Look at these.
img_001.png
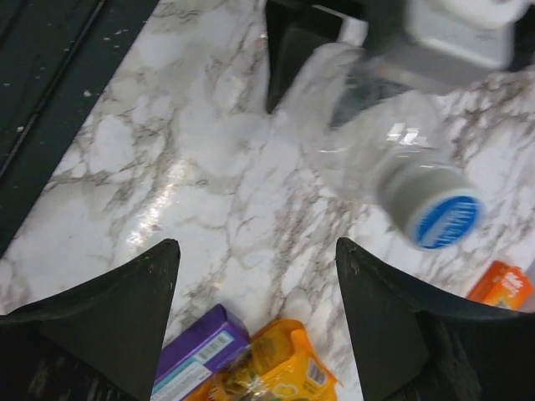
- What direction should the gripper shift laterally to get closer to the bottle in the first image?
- right
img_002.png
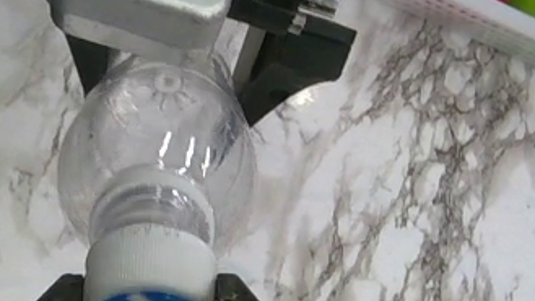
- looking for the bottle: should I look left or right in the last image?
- left
